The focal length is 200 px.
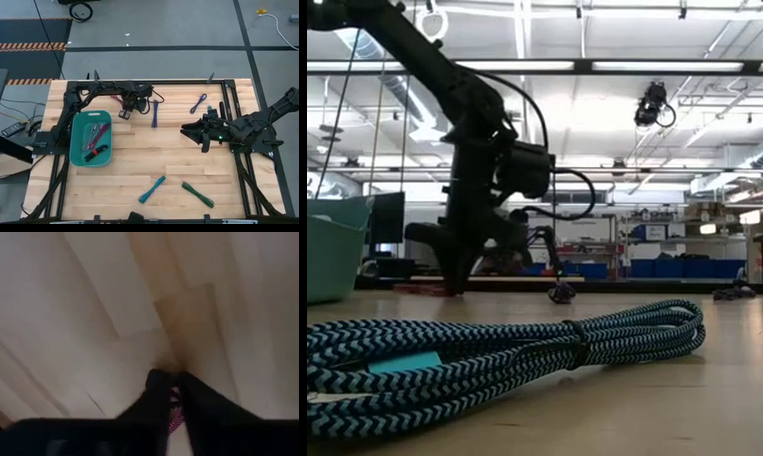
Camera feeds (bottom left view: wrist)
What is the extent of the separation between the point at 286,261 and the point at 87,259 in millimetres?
72

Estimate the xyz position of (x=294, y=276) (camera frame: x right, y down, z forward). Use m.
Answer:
(0.051, -0.024, 0.068)

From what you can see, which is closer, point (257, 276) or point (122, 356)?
point (257, 276)

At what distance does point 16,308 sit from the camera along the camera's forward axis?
94 mm

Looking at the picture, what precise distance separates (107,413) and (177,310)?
76mm

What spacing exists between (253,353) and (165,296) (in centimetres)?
4.5

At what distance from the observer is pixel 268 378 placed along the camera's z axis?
0.295 ft

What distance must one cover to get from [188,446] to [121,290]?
0.338ft

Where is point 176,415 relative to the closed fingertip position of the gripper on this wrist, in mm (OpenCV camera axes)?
(-2, 19, 0)

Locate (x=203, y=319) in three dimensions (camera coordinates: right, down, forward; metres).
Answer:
(0.022, -0.010, 0.082)

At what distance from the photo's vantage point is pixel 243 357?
0.087m

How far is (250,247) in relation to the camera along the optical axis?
6.6 cm

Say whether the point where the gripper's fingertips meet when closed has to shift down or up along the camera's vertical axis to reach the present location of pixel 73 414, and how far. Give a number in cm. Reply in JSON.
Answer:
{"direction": "down", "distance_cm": 2.3}

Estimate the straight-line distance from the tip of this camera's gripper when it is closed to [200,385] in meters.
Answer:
0.027

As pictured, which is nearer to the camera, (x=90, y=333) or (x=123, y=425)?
(x=123, y=425)

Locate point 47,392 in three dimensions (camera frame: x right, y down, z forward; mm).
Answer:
(-59, 28, 119)

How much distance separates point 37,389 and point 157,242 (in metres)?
0.104

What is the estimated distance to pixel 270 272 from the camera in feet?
0.225

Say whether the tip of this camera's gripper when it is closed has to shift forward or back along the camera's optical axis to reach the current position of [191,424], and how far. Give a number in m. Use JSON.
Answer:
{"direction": "back", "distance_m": 0.025}

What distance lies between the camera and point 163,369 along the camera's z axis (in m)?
0.097

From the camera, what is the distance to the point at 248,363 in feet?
0.288

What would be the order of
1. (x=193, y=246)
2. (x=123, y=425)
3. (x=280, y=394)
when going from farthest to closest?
(x=280, y=394) → (x=193, y=246) → (x=123, y=425)

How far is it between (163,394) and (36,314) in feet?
0.221

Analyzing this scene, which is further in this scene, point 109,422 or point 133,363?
point 133,363

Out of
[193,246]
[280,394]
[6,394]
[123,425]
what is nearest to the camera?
[123,425]

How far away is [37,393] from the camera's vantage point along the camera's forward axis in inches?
4.77

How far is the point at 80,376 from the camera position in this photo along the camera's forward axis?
0.109 meters
